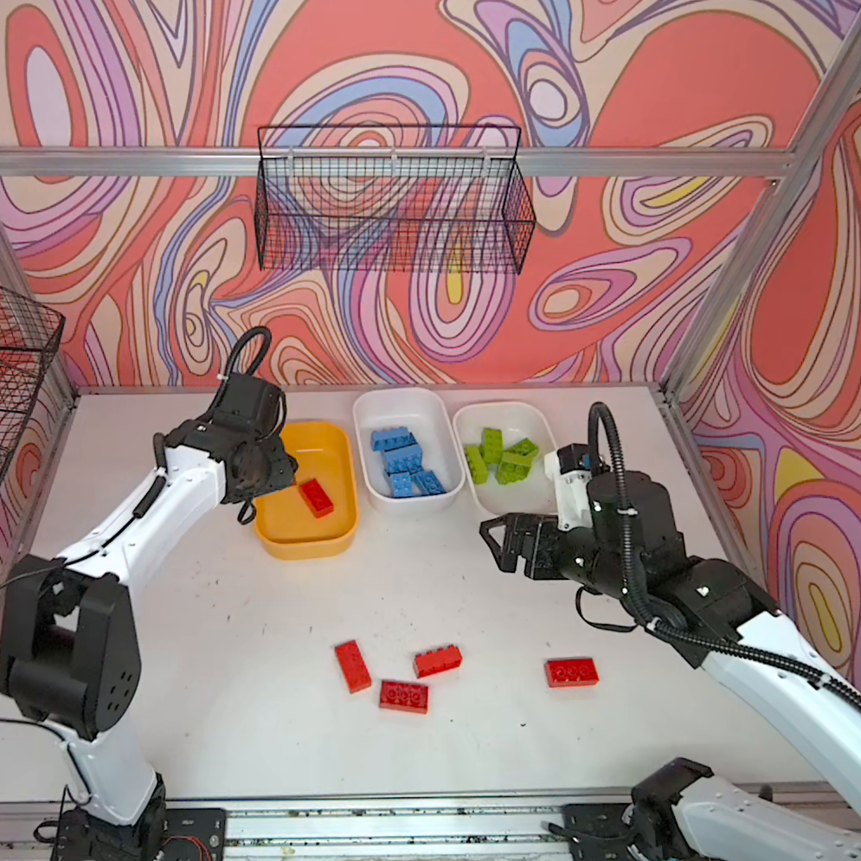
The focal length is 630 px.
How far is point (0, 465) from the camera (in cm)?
73.4
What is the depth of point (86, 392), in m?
1.265
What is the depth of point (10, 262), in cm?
103.8
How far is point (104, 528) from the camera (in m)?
0.529
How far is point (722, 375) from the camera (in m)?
1.144
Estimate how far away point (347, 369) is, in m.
1.268
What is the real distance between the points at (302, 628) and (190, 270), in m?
0.628
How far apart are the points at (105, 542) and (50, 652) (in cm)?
9.2
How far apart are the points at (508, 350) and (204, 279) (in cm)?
58.4
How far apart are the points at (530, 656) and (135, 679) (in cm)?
58.5
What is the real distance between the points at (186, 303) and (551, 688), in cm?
86.5
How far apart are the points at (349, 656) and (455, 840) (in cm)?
25.3
